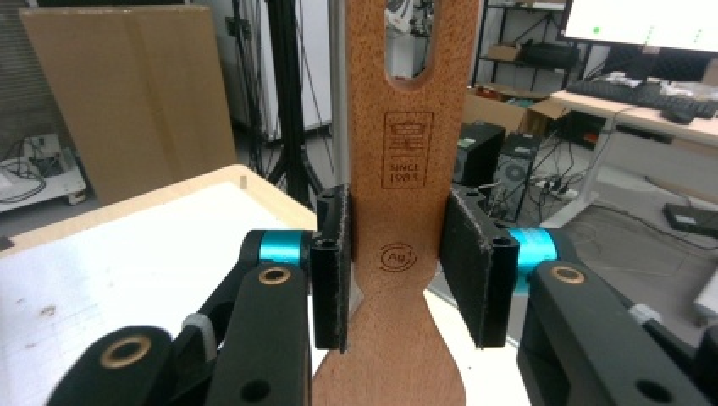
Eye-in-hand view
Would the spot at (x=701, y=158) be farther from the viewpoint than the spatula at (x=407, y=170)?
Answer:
Yes
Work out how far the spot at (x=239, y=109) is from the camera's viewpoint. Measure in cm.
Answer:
Roughly 235.9 centimeters
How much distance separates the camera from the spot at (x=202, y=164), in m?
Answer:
Roughly 2.059 meters
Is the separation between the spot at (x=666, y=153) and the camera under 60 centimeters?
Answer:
No
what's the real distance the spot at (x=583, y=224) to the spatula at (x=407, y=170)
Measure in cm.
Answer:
Roughly 198.4 centimeters
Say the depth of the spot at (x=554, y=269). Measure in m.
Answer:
Roughly 0.069 meters
